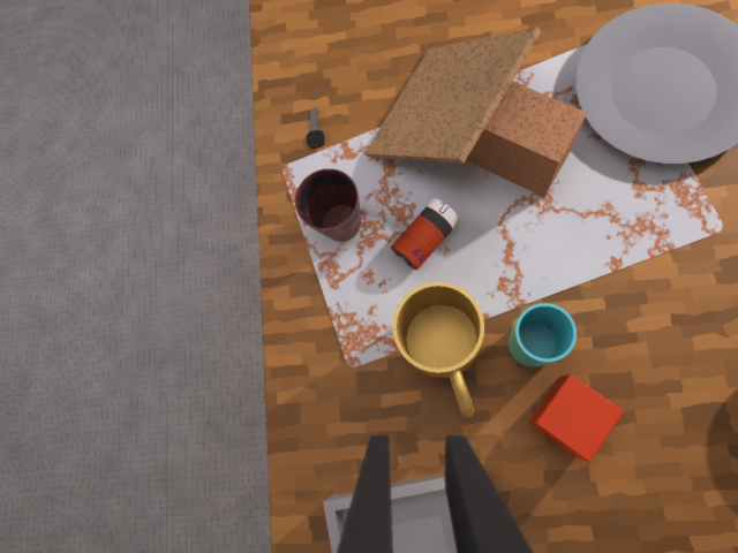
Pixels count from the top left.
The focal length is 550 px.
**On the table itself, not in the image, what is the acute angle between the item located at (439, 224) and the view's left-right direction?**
Approximately 48 degrees

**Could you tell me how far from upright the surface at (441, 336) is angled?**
Approximately 90 degrees

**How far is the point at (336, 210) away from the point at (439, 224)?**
Approximately 10.9 cm

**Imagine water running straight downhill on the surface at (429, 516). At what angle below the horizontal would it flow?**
Approximately 0 degrees

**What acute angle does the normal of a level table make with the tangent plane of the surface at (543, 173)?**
Approximately 0 degrees

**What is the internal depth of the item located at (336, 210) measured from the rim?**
Approximately 6.4 cm

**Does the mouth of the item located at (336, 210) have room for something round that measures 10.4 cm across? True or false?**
False

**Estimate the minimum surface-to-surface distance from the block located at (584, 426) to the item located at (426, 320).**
Approximately 4.8 cm

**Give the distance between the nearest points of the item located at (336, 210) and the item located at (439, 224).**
Approximately 3.7 cm

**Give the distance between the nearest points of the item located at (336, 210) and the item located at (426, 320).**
Approximately 8.7 cm

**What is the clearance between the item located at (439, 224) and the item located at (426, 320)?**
Approximately 3.1 cm

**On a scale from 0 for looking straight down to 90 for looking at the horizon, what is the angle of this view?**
Approximately 16 degrees

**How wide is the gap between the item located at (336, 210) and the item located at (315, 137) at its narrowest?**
Approximately 6.7 cm

